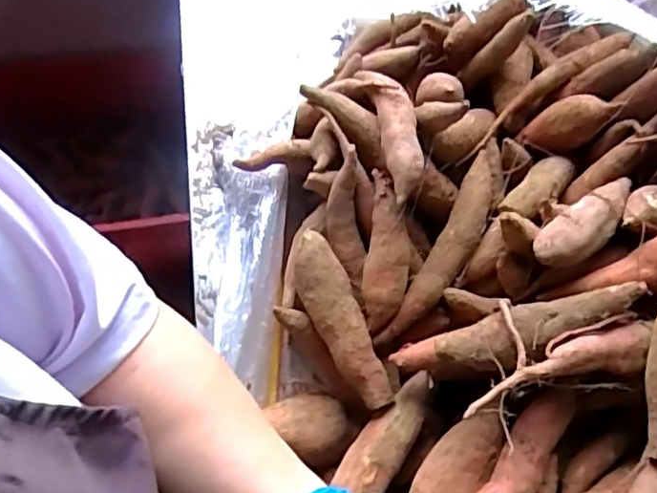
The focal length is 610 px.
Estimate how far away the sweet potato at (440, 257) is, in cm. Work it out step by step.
Opposite edges: (497, 142), (381, 349)
Real size: about 17.9 cm
Size in pixels = sqrt((497 - 381)^2 + (349 - 142)^2) = 237 px
Depth = focal length * real size / size in pixels = 610 * 17.9 / 237 = 46.1 cm
